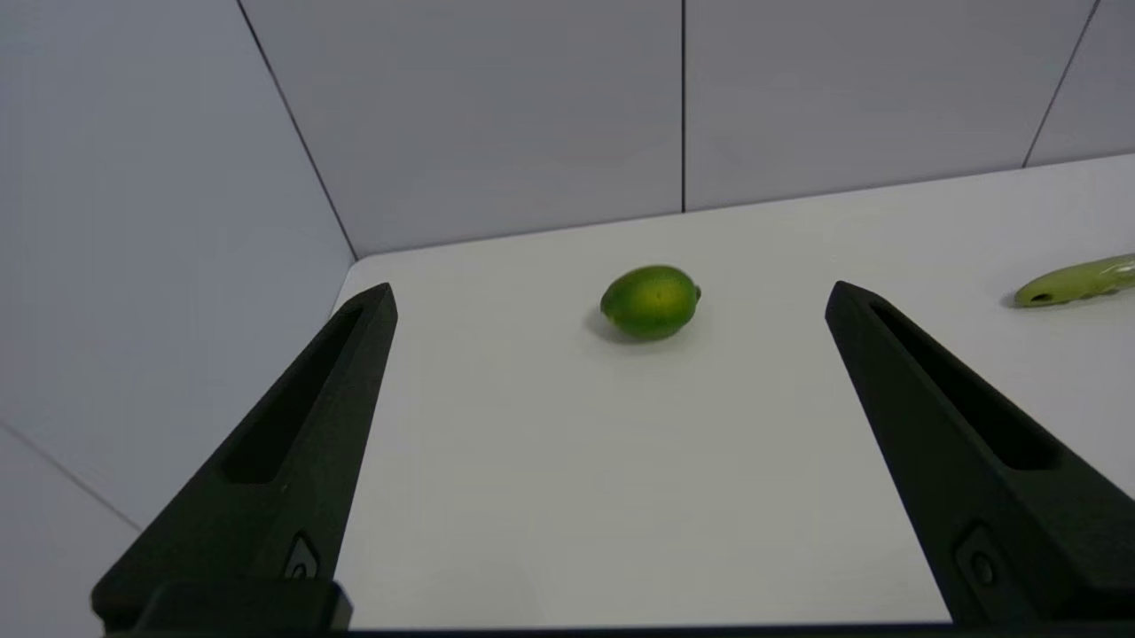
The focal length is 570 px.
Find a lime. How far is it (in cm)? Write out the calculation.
Pixel: (648, 302)
Edges: (623, 329), (681, 271)
Span in pixels = √((681 − 623)² + (329 − 271)²) = 82 px
Actual span ≈ 7.3 cm
Depth = focal length × actual span ÷ span in pixels = 570 × 7.3 ÷ 82 = 50.7 cm
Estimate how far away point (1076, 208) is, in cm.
60.5
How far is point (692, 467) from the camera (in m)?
0.43
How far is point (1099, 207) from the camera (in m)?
0.60
